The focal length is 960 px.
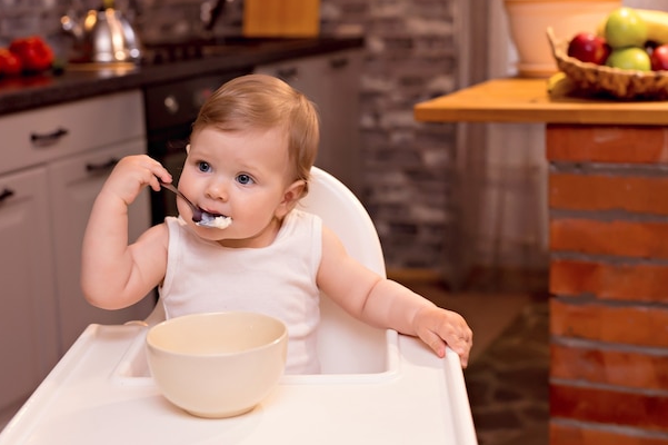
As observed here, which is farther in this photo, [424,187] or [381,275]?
[424,187]

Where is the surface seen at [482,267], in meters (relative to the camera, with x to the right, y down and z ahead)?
(0.61, 0.18, 3.91)

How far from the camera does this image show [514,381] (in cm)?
300

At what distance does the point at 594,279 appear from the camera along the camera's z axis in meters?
2.04

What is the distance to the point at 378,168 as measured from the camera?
399 cm

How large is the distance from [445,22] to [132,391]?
2943mm

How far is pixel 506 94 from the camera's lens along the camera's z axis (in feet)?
7.45

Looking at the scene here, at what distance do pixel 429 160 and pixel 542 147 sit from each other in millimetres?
470

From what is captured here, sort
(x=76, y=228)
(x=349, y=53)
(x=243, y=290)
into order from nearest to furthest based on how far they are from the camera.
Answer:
(x=243, y=290)
(x=76, y=228)
(x=349, y=53)

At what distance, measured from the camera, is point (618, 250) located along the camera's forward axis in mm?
2015

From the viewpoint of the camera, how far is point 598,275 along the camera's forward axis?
204 cm

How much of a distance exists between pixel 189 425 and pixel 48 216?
5.16 feet

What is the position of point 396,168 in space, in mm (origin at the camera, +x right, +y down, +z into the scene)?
(257, -222, 3966)

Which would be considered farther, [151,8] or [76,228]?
[151,8]

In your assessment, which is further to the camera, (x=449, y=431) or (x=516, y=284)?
(x=516, y=284)

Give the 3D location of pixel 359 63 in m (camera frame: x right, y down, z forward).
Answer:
(0.10, -0.64, 3.90)

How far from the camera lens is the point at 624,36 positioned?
2.05 metres

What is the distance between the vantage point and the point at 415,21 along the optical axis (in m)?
3.80

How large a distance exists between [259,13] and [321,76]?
57 cm

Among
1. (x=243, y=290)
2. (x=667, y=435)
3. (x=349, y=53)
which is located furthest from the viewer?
(x=349, y=53)

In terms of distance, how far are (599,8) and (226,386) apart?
78.2 inches

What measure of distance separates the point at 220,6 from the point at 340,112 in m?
0.62

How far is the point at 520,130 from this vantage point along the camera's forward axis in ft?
12.2
